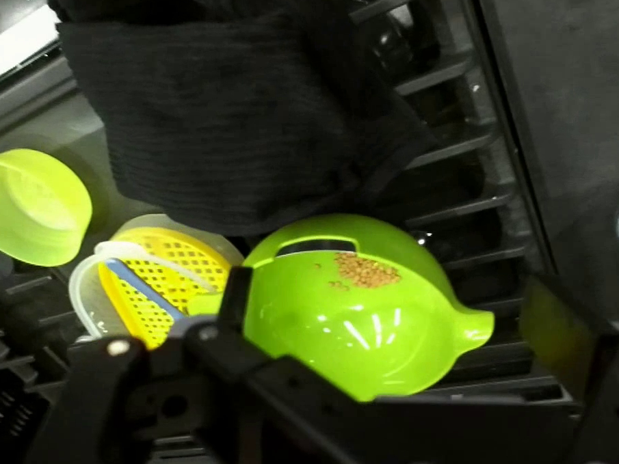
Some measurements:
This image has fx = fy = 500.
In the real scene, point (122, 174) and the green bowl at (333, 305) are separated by 23.5 cm, point to point.
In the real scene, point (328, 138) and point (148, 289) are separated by 27.5 cm, point to point.
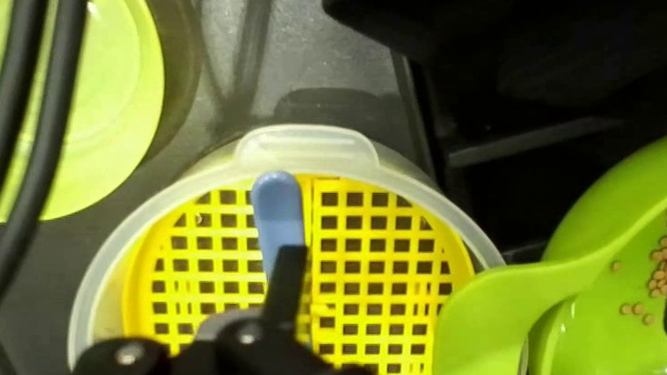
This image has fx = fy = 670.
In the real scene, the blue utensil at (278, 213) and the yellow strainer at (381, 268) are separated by 8.4 cm, point to point.
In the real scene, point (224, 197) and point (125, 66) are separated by 6.9 cm, point to point.
